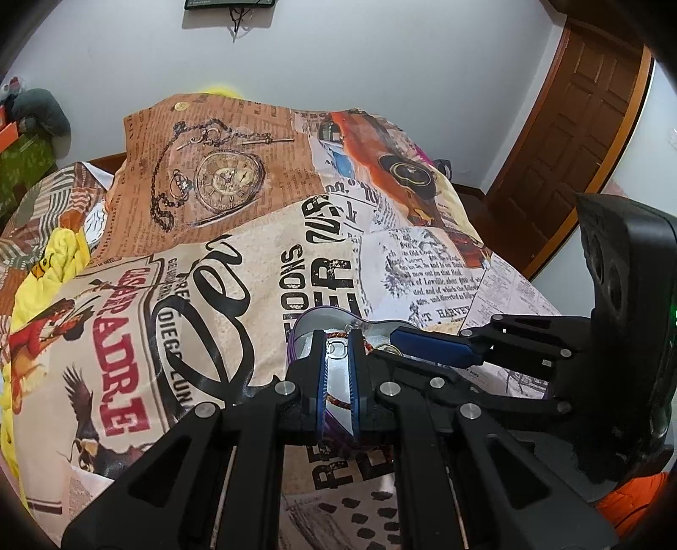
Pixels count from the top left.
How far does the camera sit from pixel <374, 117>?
64.9 centimeters.
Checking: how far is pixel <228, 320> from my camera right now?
20.2 centimeters.
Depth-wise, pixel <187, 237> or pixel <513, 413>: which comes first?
Pixel <513, 413>.
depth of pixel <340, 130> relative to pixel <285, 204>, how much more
26.0 centimeters.
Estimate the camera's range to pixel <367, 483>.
11.5 centimeters.
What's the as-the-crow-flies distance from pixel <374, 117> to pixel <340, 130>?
12.4 centimeters.
